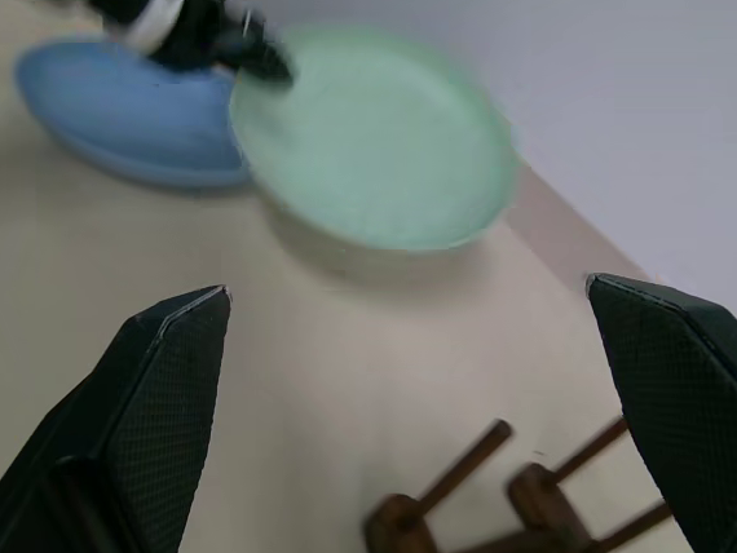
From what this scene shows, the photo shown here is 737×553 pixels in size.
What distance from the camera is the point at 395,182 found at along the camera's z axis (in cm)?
36.7

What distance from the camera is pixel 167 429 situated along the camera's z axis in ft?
0.23

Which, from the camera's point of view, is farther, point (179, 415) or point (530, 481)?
point (530, 481)

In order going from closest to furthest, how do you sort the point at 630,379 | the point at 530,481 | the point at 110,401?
the point at 110,401
the point at 630,379
the point at 530,481

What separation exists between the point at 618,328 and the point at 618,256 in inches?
22.13

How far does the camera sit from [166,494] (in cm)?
6.9

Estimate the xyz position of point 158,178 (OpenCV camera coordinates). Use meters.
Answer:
(-0.139, -0.065, 0.333)

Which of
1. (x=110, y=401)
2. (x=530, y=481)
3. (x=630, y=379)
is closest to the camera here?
(x=110, y=401)

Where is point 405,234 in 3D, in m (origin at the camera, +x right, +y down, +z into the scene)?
(0.024, -0.028, 0.343)

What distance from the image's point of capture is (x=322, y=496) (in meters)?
0.24

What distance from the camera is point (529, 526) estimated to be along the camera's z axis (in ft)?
0.87

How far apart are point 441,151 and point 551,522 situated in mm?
256

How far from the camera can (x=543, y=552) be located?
0.833 feet

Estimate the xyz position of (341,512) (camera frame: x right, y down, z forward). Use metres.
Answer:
(-0.012, 0.108, 0.234)

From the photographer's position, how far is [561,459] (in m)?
0.32

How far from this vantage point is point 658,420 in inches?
3.13

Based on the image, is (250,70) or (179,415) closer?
(179,415)

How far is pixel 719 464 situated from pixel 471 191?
0.31m

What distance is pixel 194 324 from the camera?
0.08 metres

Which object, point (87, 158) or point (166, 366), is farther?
point (87, 158)

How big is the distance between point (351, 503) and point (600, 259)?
43.7 centimetres

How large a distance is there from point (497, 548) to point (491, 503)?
1.03 inches
